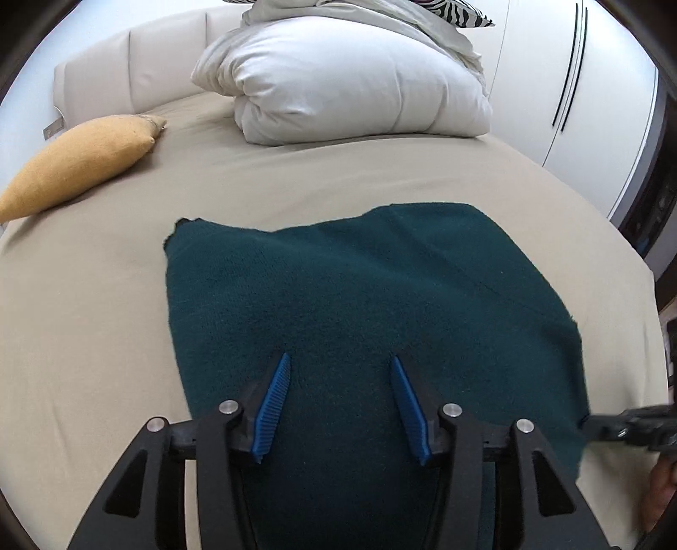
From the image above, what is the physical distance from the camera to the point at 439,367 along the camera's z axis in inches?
5.31

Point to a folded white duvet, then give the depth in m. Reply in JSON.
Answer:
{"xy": [351, 84], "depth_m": 0.272}

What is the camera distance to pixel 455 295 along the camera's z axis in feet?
0.555

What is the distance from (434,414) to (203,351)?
122 millimetres

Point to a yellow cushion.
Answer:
[81, 160]

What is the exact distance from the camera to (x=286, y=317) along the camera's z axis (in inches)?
5.68

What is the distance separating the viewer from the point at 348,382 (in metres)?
0.125

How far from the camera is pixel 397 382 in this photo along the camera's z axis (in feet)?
0.366

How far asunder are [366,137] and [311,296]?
0.341 m

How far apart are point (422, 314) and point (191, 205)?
23.5 cm

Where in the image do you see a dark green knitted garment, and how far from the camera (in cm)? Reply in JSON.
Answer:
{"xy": [359, 296], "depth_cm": 15.6}

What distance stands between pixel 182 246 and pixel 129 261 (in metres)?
0.056

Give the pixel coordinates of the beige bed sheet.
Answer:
(85,317)

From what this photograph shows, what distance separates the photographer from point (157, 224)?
0.202 metres

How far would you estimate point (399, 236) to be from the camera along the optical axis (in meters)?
0.199

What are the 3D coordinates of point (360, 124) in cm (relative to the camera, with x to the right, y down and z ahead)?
(3.1, -25.1, 33.3)

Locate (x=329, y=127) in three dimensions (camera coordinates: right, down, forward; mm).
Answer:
(-15, -230, 314)

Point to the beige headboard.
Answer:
[127,67]

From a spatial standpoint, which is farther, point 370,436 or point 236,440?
point 370,436

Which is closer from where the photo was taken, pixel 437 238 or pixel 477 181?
pixel 437 238

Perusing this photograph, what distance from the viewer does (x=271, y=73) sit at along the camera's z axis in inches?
9.30

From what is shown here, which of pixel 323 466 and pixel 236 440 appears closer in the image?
pixel 236 440
